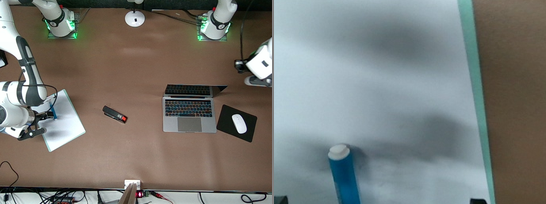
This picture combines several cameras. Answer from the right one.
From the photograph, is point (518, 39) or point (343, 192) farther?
point (343, 192)

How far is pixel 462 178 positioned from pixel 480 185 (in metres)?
0.015

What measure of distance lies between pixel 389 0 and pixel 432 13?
0.028m

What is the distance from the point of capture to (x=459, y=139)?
0.716 ft

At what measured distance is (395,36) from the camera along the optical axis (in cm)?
19.4

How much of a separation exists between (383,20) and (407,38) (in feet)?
0.061

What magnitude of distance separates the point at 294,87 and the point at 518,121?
0.510ft

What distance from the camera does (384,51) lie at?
19.7 cm

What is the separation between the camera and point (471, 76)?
0.203 metres

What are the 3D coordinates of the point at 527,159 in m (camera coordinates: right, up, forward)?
(0.086, -0.042, 0.226)

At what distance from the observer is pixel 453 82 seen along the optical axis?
8.04 inches

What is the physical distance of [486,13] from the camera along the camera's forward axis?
191 millimetres

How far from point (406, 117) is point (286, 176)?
10.2cm

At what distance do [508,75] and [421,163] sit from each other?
0.086 metres

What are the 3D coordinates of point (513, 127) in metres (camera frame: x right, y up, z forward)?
(0.072, -0.018, 0.217)

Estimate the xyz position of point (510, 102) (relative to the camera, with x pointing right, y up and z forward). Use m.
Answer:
(0.069, 0.000, 0.211)

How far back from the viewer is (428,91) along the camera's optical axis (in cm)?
20.6

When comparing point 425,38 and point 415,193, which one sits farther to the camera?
point 415,193

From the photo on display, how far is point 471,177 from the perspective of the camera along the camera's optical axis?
0.229 meters

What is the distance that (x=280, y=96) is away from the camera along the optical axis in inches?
8.15

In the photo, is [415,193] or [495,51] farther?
[415,193]
